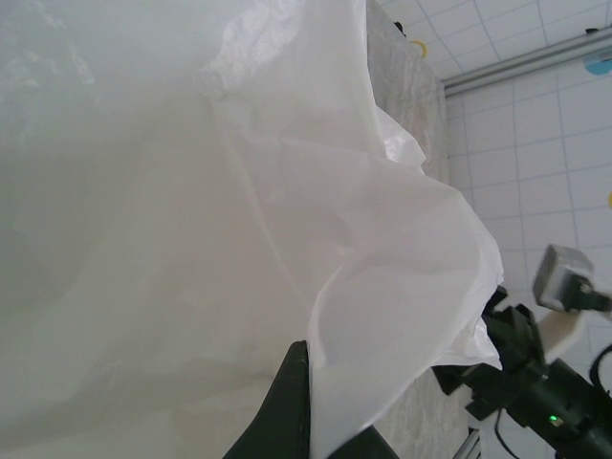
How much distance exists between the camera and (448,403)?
634 mm

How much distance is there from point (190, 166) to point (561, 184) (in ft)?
2.371

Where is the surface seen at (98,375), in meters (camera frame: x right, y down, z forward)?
(-0.108, 0.075, 0.195)

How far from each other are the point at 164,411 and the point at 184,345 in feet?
0.127

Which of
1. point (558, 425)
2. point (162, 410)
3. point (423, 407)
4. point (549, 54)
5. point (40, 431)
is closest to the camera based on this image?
point (40, 431)

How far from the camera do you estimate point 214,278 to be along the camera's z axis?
25.9 centimetres

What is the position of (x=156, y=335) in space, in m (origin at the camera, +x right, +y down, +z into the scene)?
(-0.089, 0.062, 0.223)

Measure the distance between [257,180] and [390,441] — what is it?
1.207 feet

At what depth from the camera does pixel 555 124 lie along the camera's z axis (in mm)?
715

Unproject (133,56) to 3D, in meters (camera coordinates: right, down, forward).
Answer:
(-0.104, -0.106, 0.225)

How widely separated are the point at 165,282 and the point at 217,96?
0.134 m

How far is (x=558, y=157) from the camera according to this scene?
0.708m

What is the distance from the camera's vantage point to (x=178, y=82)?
24.8 centimetres

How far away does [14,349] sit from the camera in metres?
0.169

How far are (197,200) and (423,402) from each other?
18.29 inches

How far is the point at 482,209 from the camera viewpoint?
0.780 m

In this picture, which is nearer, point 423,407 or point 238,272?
point 238,272

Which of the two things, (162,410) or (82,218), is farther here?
(162,410)

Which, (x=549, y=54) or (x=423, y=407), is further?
(x=549, y=54)

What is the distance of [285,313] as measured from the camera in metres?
0.289

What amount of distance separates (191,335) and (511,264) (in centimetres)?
69.5

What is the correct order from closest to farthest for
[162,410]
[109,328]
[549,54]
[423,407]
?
[109,328], [162,410], [423,407], [549,54]

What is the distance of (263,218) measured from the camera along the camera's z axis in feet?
0.918
